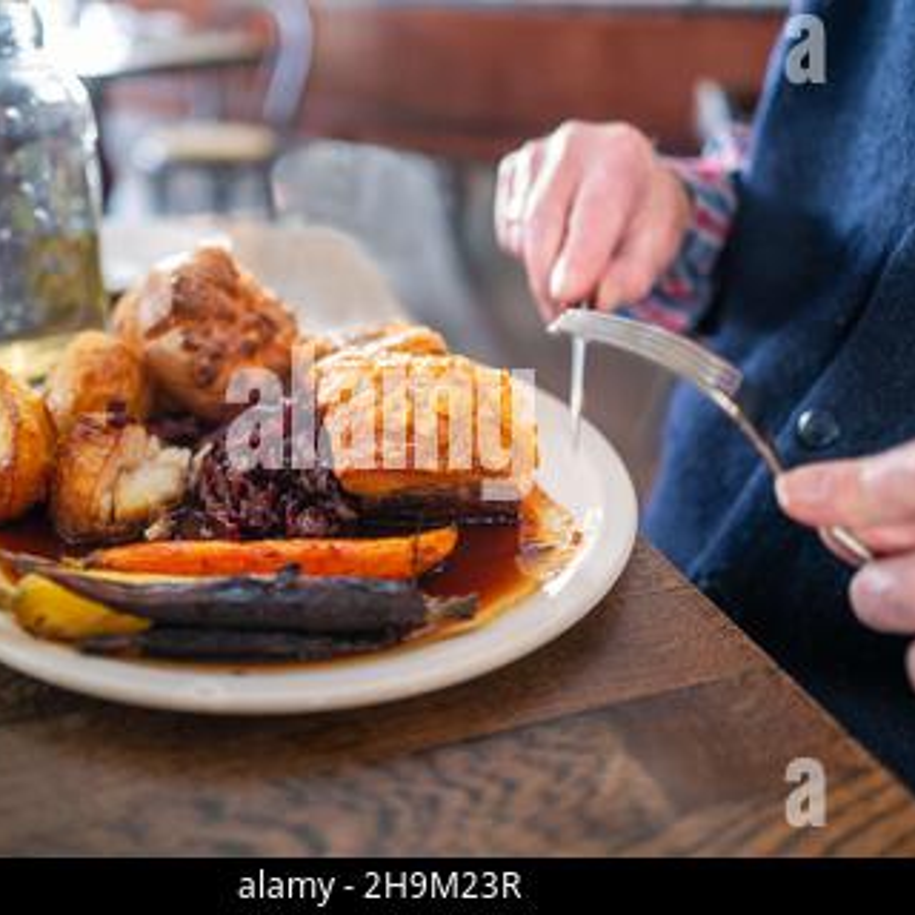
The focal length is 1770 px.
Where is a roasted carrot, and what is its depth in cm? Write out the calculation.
Position in the image: (284, 556)
Opposite edges: (90, 559), (456, 544)
Span in the image = sqrt((456 - 90)**2 + (559 - 544)**2) = 366 px
Actual span ~ 13.2 cm
Distance from the camera = focal length * actual span / span in the image = 1770 * 13.2 / 366 = 63.8 cm
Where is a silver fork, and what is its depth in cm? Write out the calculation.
Position in the image: (701, 381)
Opposite edges: (570, 310), (870, 550)
Span in the image = sqrt((870 - 570)**2 + (550 - 310)**2) = 384 px
Actual span ~ 15.1 cm
Distance from the camera = focal length * actual span / span in the image = 1770 * 15.1 / 384 = 69.6 cm
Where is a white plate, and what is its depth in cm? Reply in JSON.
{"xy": [350, 679], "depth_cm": 58.2}
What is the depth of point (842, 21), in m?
0.876
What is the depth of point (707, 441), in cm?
90.5
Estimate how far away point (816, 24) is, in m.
0.876
